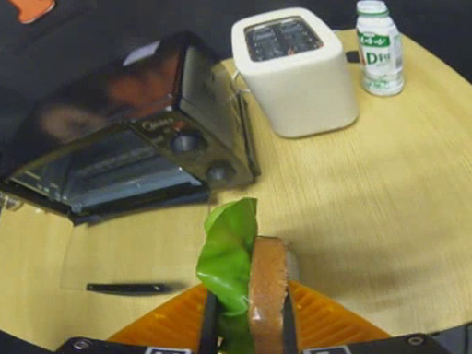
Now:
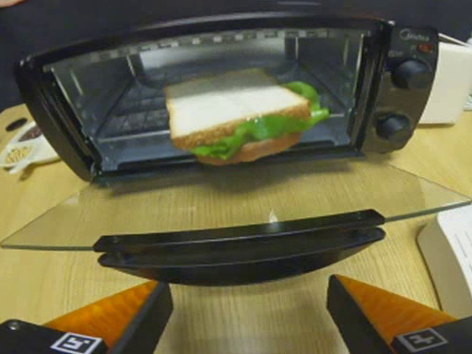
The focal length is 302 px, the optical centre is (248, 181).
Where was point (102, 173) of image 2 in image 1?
[75, 216]
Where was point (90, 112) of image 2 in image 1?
[51, 184]
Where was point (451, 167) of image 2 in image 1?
[311, 190]
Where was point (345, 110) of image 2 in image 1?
[180, 165]
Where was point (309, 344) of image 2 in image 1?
hidden
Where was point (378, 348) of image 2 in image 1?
on the gripper
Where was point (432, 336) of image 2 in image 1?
on the gripper
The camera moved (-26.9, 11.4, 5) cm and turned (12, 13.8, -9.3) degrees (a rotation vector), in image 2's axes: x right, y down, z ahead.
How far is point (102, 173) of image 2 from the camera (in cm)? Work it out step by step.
Match in image 1: (75, 216)
Lens distortion: too large to triangulate
Estimated depth ~ 33.0 cm
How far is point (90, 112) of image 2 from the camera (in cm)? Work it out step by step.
Match in image 1: (51, 184)
Lens distortion: too large to triangulate
Estimated depth ~ 29.4 cm
